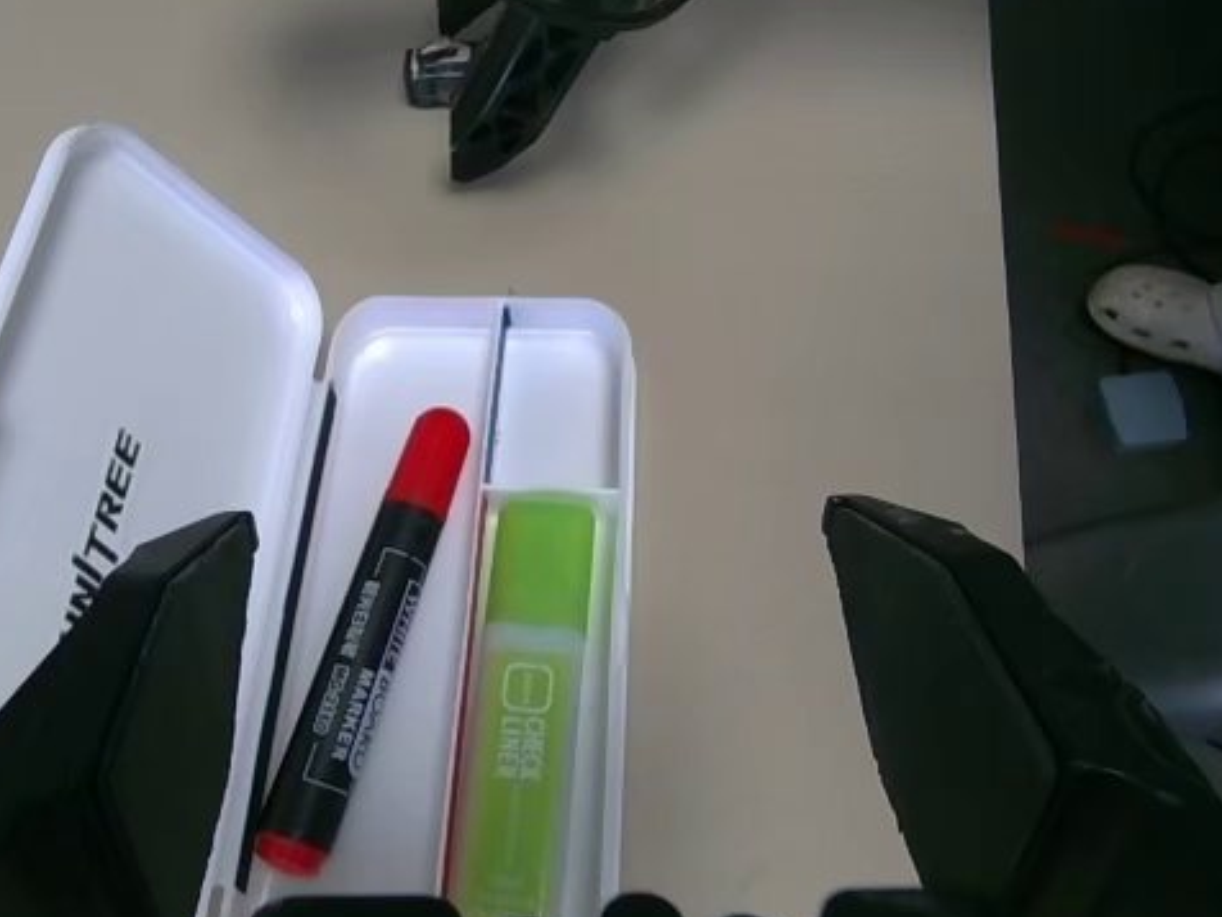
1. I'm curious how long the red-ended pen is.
125 millimetres
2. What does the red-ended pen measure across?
17 millimetres
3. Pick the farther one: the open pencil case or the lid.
the open pencil case
